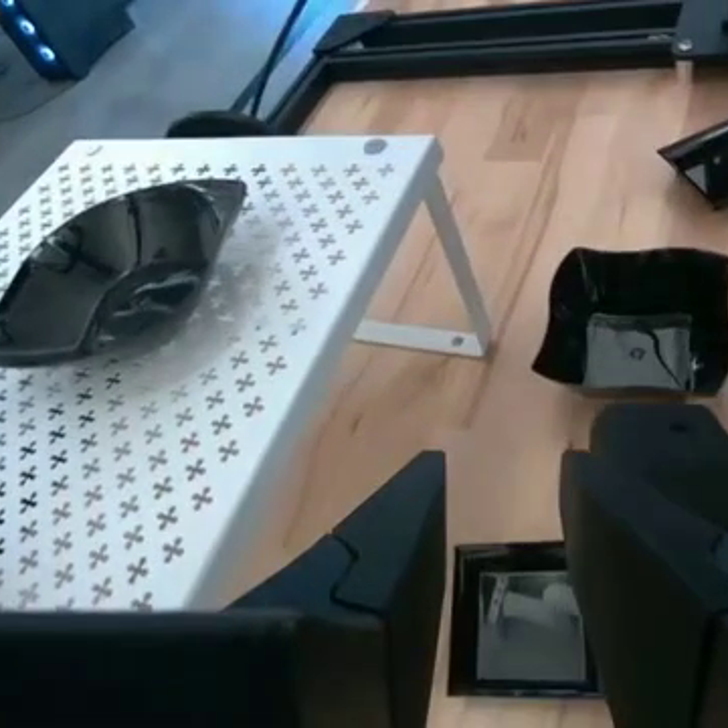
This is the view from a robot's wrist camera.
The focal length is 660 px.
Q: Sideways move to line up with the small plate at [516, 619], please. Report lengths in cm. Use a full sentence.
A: For the fingers to line up with the small plate at [516, 619], the hand should shift 1.9 centimetres right.
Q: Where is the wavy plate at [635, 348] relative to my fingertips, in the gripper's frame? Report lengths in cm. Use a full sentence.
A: In the end effector's own frame, reaching the wavy plate at [635, 348] takes a move of 8.7 centimetres right, 5.1 centimetres down and 23.0 centimetres forward.
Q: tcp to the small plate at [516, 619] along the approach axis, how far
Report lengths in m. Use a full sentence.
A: Counting only the direction the gripper points, the small plate at [516, 619] is ahead of the jaw tips by 0.128 metres.
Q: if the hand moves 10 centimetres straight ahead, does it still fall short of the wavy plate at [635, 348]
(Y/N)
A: Y
